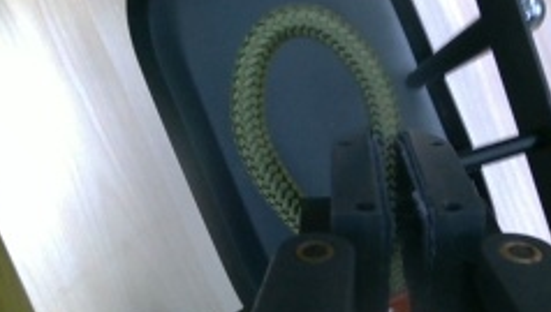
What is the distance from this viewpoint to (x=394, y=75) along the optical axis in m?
0.29

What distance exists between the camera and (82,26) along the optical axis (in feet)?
1.05

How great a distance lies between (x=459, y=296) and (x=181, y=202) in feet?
0.84

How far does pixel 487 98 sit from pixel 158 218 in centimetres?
21.5

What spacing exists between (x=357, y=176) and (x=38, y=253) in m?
0.30

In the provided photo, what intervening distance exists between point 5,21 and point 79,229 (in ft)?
0.44

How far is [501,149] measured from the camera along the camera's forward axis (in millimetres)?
115

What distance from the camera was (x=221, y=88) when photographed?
1.016 feet

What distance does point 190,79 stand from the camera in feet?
1.02

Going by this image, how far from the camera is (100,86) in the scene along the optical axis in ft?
1.05

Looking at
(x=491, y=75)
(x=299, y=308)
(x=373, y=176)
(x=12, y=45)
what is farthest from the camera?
(x=12, y=45)

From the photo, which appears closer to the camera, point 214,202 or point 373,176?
point 373,176

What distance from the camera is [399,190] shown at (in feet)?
0.33

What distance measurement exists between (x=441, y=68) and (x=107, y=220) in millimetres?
221

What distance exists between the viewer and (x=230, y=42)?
307 mm

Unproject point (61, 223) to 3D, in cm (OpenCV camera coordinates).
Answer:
(-13.0, 4.1, 33.0)

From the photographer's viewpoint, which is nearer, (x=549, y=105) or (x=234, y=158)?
(x=549, y=105)

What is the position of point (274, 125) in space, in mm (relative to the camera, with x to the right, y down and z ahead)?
(0, -18, 307)

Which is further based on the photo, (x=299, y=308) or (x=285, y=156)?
(x=285, y=156)

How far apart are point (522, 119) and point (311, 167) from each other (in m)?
0.19

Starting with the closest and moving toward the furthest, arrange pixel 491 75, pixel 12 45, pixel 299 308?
1. pixel 299 308
2. pixel 491 75
3. pixel 12 45

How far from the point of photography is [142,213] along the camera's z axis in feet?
1.06

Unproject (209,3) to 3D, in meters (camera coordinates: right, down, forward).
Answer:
(-0.038, -0.092, 0.307)
